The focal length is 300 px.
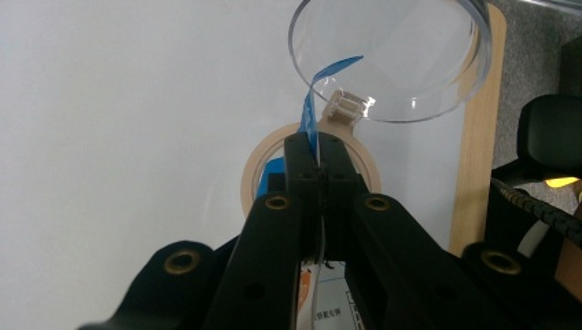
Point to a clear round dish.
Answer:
(390,55)

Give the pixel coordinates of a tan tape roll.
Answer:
(255, 171)

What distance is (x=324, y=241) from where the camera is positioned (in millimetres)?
89

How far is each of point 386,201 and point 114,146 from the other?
24.8cm

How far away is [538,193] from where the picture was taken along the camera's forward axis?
1.039 m

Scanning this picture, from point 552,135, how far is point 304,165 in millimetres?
375

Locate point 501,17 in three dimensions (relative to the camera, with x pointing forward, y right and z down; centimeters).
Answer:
(33.0, 23.5, -16.5)

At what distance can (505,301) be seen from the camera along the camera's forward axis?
52mm

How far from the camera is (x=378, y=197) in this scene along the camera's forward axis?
8.2 centimetres

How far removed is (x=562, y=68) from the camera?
112.9 cm

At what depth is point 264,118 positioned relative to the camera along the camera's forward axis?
0.878 ft

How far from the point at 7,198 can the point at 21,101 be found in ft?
0.272

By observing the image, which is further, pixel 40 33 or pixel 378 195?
pixel 40 33

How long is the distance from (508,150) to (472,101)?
964 millimetres

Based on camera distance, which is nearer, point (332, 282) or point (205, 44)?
point (332, 282)

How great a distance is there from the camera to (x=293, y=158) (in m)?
0.102

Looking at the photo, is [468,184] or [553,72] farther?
[553,72]

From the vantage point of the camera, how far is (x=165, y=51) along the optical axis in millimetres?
270

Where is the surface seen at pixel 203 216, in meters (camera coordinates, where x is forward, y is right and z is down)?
(0.251, -0.073, 0.043)
